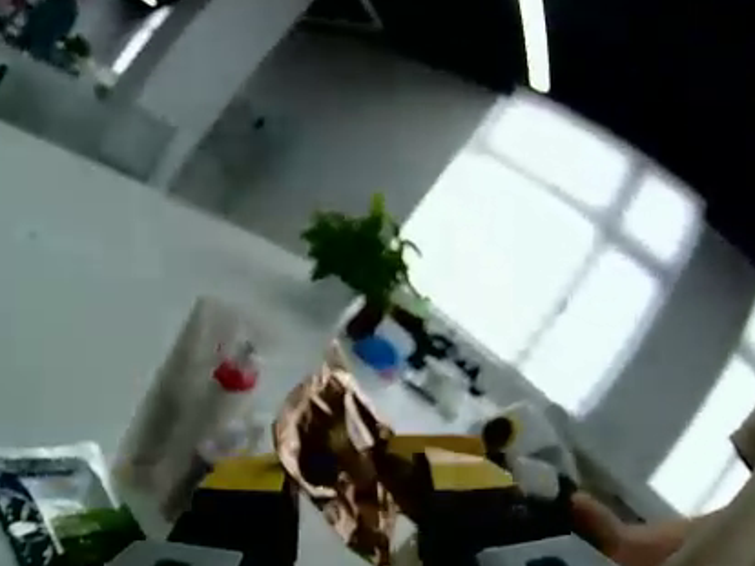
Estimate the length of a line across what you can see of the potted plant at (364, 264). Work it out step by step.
Actual size ~ 32.1 cm
Edges: (332, 212), (389, 303)
Apparent size = sqrt((389 - 332)**2 + (303 - 212)**2) = 107 px
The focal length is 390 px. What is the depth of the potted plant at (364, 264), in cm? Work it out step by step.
Distance = focal length * actual size / apparent size = 390 * 32.1 / 107 = 117.0 cm
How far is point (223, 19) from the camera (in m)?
2.053
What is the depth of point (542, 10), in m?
1.483
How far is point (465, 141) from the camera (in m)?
2.454
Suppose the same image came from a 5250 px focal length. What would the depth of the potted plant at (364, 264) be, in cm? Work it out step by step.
Distance = focal length * actual size / apparent size = 5250 * 32.1 / 107 = 1575.0 cm
